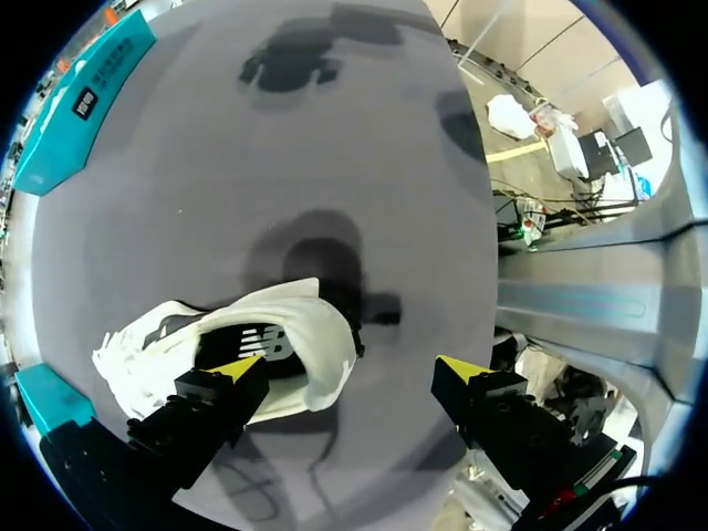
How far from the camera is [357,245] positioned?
0.728 ft

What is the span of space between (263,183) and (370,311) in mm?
165

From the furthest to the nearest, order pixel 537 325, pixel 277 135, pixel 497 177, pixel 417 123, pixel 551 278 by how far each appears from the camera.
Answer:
1. pixel 497 177
2. pixel 537 325
3. pixel 551 278
4. pixel 417 123
5. pixel 277 135

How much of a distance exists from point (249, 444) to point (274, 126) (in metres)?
0.364

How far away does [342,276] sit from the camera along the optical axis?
219 millimetres

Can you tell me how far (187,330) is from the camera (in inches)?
4.54

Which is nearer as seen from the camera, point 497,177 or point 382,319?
point 382,319

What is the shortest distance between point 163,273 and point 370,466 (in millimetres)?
335

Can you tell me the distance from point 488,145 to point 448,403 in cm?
158.1

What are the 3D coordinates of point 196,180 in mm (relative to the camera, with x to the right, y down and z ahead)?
(-168, -97, 198)

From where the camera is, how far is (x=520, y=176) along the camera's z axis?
3.876 feet

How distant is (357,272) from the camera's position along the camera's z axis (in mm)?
221

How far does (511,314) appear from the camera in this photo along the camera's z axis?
52.5cm

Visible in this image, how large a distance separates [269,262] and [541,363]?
74.03 inches

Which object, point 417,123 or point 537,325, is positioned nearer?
point 417,123

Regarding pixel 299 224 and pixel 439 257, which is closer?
pixel 299 224

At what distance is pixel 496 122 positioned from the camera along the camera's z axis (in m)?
1.109

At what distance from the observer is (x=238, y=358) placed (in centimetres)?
16.7

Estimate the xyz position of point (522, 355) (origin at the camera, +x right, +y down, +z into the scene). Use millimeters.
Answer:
(726, 362, 755)

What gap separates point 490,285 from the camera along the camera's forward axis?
244 millimetres

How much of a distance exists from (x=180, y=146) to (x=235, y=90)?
99 millimetres

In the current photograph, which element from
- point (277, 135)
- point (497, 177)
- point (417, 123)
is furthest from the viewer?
point (497, 177)

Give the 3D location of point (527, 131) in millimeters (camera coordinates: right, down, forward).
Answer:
(1221, -975, 1067)
